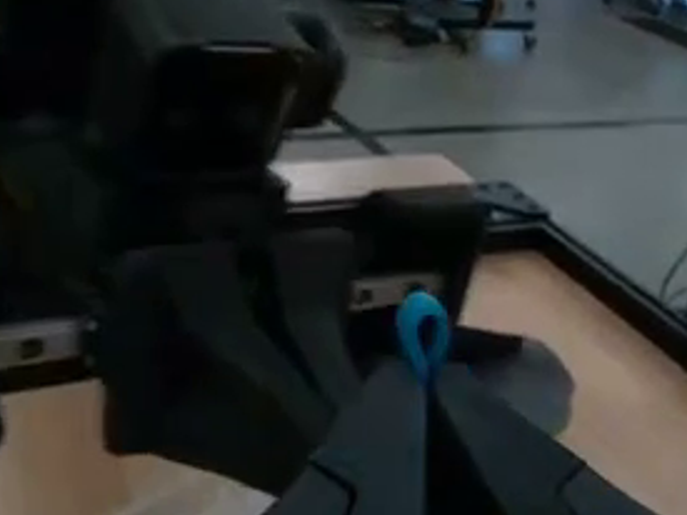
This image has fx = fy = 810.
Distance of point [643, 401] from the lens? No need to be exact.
~19 in

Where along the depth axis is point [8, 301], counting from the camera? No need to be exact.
~8 in

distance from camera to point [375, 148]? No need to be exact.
~109 in

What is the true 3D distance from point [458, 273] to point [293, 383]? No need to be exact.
~4 in

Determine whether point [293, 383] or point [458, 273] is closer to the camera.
point [293, 383]

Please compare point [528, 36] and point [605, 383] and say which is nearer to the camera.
point [605, 383]

